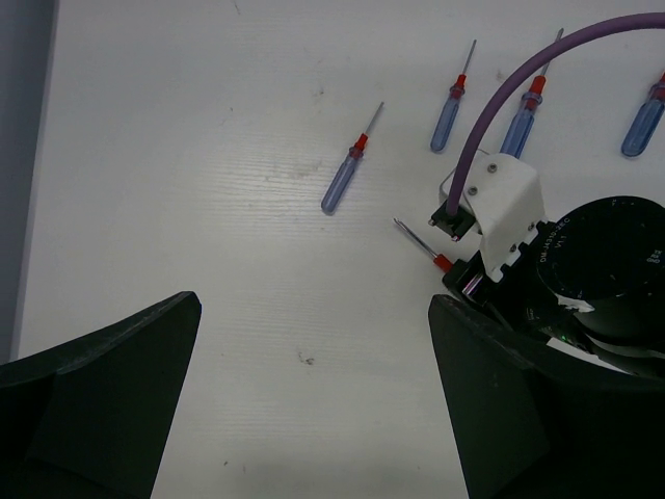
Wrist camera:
At what distance from the camera does the spot at (572, 17) appear?
A. 13 centimetres
B. 7 centimetres
C. 44 centimetres
D. 24 centimetres
=> C
What is the depth value of the spot at (114, 289)?
A. 40 centimetres
B. 57 centimetres
=> A
How long would a straight line from the spot at (291, 168) to the spot at (370, 322) be?
A. 17 centimetres
B. 3 centimetres
C. 9 centimetres
D. 5 centimetres
=> A
50 centimetres: is the spot at (370, 322) farther than that from the camera?
A. No
B. Yes
=> A
I want to know how far the spot at (268, 217) is from the camera.
A. 41 centimetres
B. 81 centimetres
=> A
